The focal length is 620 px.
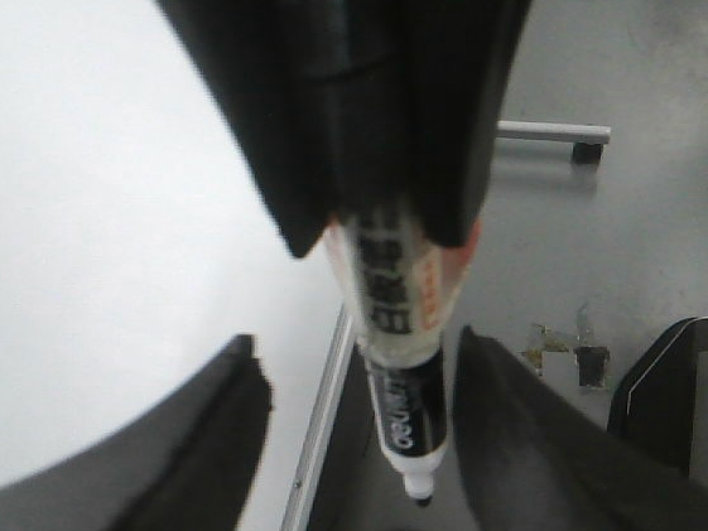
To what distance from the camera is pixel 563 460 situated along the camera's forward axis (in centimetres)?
8.0

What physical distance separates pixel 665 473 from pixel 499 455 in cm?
2.8

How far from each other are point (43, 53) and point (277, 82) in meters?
0.296

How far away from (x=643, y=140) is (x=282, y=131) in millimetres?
1316

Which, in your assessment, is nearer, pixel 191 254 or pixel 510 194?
pixel 191 254

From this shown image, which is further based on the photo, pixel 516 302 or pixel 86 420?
pixel 516 302

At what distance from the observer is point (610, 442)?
0.281ft

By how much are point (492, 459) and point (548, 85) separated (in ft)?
4.576

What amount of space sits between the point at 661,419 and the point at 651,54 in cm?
83.2

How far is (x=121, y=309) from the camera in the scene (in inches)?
13.19

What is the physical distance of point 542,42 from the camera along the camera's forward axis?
1.419m

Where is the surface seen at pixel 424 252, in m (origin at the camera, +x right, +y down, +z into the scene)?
(0.011, -0.002, 0.096)

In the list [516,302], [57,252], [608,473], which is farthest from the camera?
[516,302]

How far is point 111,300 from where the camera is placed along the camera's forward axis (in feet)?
1.089

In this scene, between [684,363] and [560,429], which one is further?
[684,363]

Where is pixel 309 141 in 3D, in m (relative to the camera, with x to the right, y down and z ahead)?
(-0.006, -0.016, 0.080)

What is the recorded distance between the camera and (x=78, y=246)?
12.71 inches

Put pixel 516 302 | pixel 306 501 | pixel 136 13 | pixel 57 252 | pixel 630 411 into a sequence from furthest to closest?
pixel 516 302 → pixel 630 411 → pixel 306 501 → pixel 136 13 → pixel 57 252

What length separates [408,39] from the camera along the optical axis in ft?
0.221

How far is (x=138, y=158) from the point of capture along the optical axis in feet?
1.126

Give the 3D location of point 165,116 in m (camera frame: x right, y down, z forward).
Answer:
(-0.107, -0.085, 0.354)

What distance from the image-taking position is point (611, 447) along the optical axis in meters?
0.085
